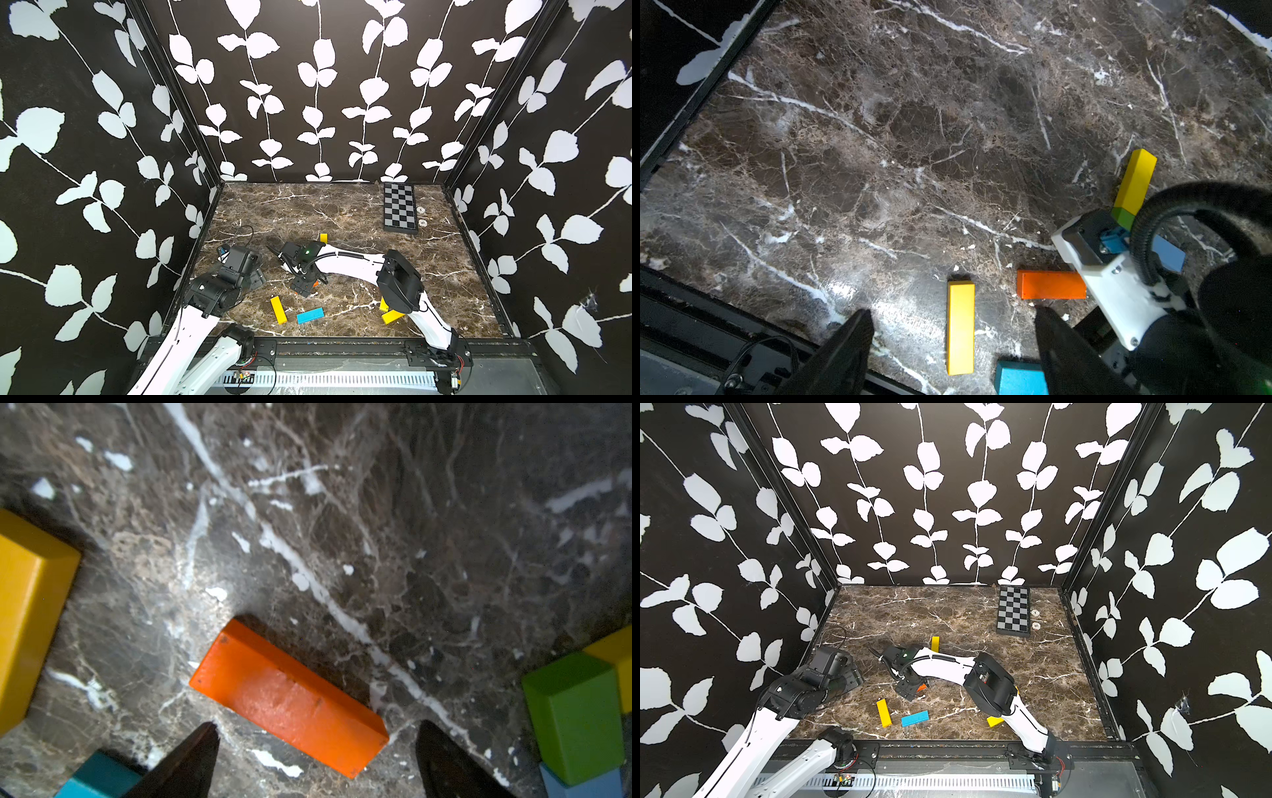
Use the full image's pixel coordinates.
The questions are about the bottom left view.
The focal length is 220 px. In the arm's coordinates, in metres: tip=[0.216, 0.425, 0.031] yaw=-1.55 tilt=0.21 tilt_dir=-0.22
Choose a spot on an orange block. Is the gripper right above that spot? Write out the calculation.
Orange block: at (291, 700)
Spot straight below the gripper: (313, 723)
Gap right in the picture: about -0.010 m
Gap up in the picture: about 0.011 m
Picture right, in the arm's axes = (cos(yaw), sin(yaw)) = (cos(-1.55), sin(-1.55)) = (0.021, -1.000)
Picture up, in the arm's axes = (-sin(yaw), cos(yaw)) = (1.000, 0.021)
Move = gap right * picture right + gap up * picture up = -0.010 * (0.021, -1.000) + 0.011 * (1.000, 0.021) = (0.011, 0.010) m
New position = tip + move = (0.216, 0.425) + (0.011, 0.010) = (0.227, 0.435) m
Distance to move = sqrt(0.011^2 + 0.010^2) = 0.015 m
Lined up (within 0.02 m)? 0.015 < 0.02, so yes
